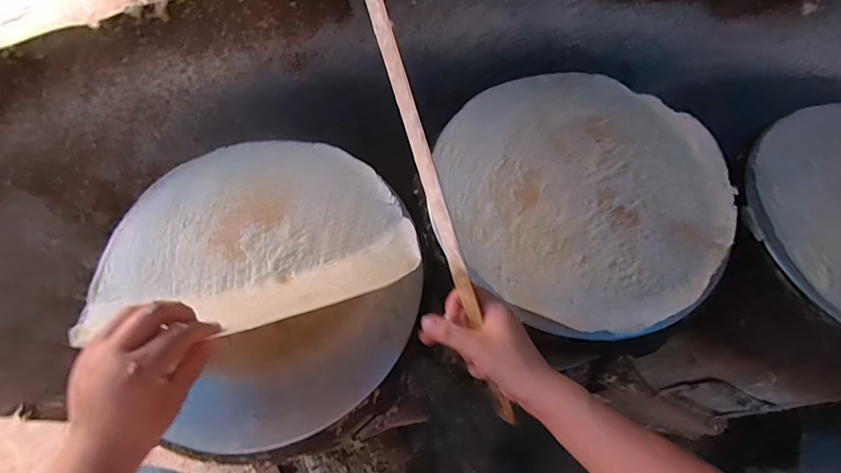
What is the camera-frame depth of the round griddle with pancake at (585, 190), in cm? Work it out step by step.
Edges: (443, 192), (737, 192)
Physical span parallel to the image plane ≈ 37.1 cm
Span in pixels = 737 - 443 = 294 px
Focal length ≈ 450 px
Depth = focal length × physical span / span in pixels = 450 × 37.1 / 294 = 56.8 cm
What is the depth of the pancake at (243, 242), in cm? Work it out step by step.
Edges: (68, 335), (415, 230)
Physical span parallel to the image plane ≈ 40.7 cm
Span in pixels = √((415 - 68)² + (335 - 230)²) = 363 px
Depth = focal length × physical span / span in pixels = 450 × 40.7 / 363 = 50.5 cm
